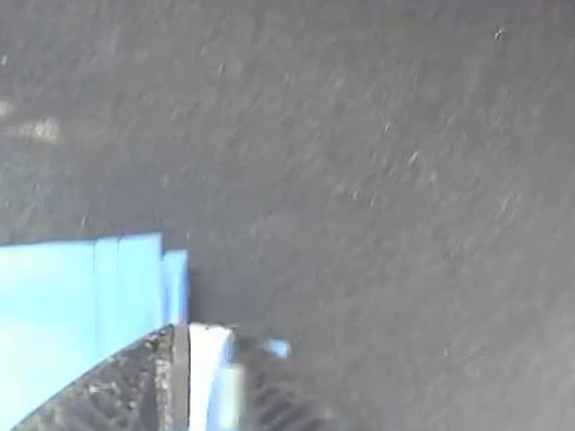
Is point column 505, row 191 more than 0.3 m from where the picture was taken? Yes or no?
No
How much distance separates the camera from point column 21, row 233? (in meters)
0.175 m
Which is nearer in depth, point column 14, row 385 or point column 284, row 343?
Point column 14, row 385
